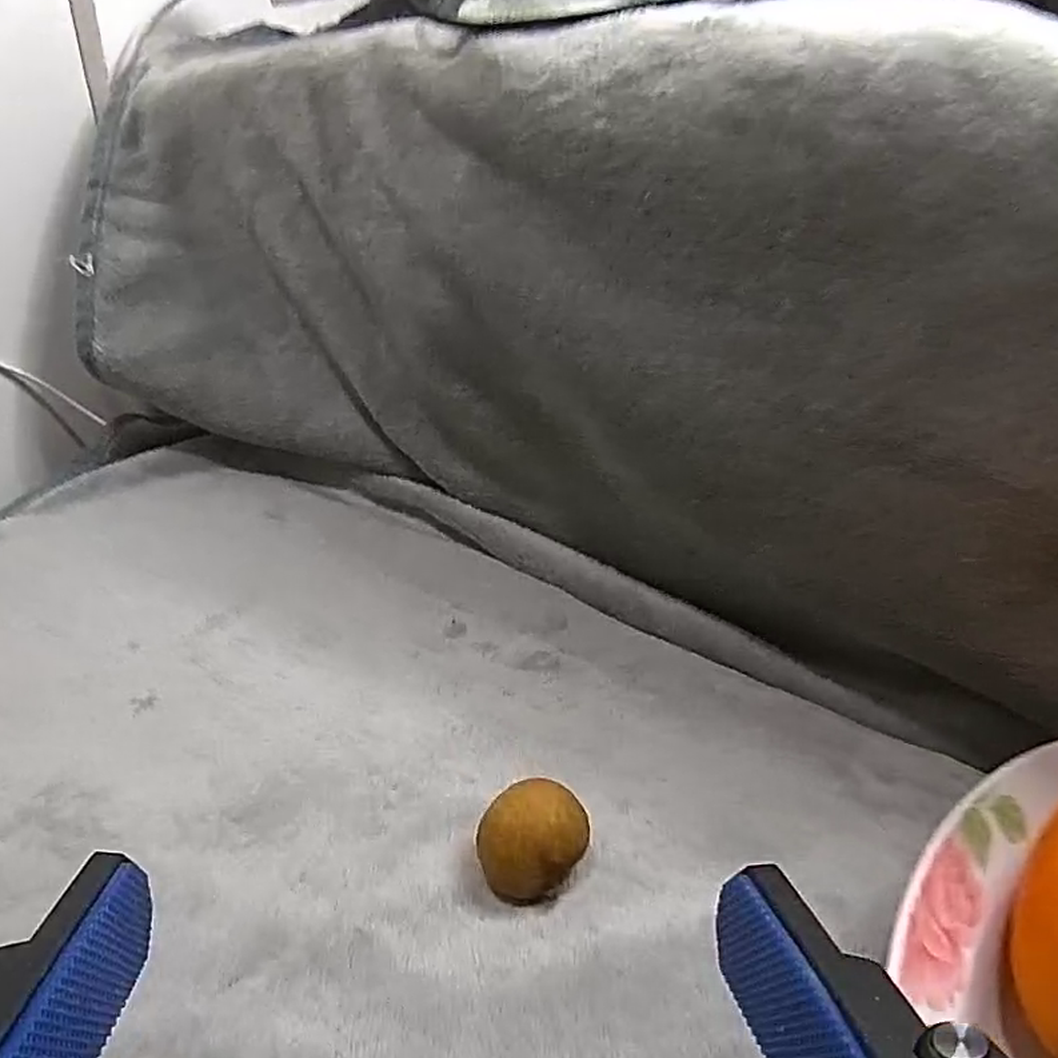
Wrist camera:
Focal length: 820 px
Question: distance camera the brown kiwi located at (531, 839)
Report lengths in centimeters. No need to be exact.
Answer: 19 cm

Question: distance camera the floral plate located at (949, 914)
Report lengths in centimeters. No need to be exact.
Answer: 15 cm

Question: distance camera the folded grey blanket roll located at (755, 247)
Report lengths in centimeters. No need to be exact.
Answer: 17 cm

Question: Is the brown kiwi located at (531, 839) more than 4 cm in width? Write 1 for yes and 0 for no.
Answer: 0

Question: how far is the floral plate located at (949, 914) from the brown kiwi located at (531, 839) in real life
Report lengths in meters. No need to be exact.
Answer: 0.10 m

